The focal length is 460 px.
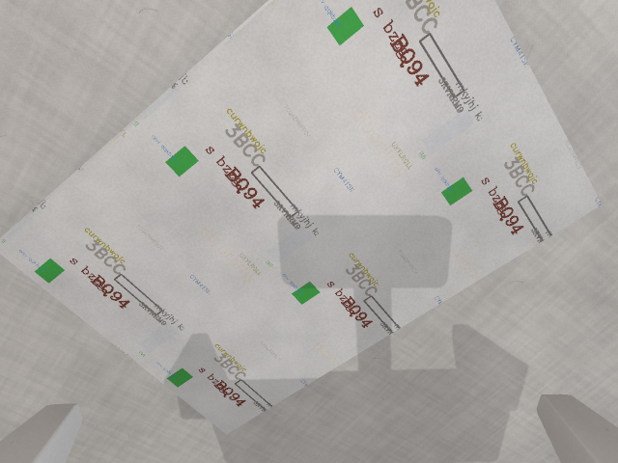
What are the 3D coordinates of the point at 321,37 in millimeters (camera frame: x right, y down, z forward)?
(4, -64, 152)

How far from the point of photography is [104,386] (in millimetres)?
229

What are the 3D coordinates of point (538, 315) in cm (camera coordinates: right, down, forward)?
(10.9, 4.0, 22.0)

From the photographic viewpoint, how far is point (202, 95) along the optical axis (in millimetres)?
159

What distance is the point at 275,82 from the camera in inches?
6.22

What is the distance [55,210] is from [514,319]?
0.205 meters

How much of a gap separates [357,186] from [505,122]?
0.189 feet

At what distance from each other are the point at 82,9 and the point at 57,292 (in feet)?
0.361

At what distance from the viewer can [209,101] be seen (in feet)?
0.525

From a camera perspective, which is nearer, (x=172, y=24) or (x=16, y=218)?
(x=172, y=24)

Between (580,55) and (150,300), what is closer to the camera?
(580,55)

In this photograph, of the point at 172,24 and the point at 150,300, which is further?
the point at 150,300

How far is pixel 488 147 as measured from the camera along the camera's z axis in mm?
171

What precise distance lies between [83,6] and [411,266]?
0.154 metres

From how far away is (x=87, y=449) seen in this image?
0.247 meters

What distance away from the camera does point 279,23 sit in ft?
0.492

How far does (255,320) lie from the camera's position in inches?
7.92
